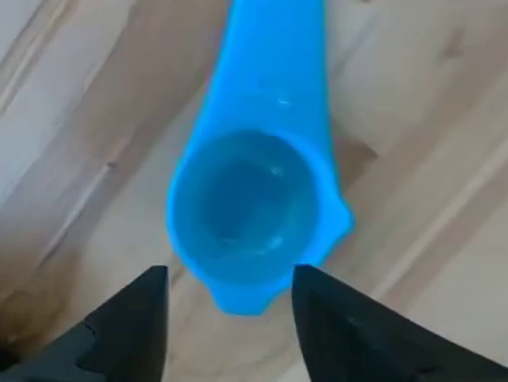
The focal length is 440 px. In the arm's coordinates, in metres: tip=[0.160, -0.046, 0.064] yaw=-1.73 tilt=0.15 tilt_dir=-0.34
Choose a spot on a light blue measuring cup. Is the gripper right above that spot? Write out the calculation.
Light blue measuring cup: pixel (250, 220)
Going straight down, the gripper lands at: (216, 223)
Offset right in the image ≈ 0.014 m
Offset up in the image ≈ 0.000 m
Image right, in the arm's axes = (cos(yaw), sin(yaw)) = (cos(-1.73), sin(-1.73)) = (-0.159, -0.987)
Image up, in the arm's axes = (-sin(yaw), cos(yaw)) = (0.987, -0.159)
Move = offset right × image right + offset up × image up = 0.014 × (-0.159, -0.987) + 0.000 × (0.987, -0.159) = (-0.002, -0.014) m
New position = tip + move = (0.160, -0.046) + (-0.002, -0.014) = (0.158, -0.060) m
Distance to move = √((-0.002)² + (-0.014)²) = 0.014 m
Lined up (within 0.02 m)? 0.014 < 0.02, so yes
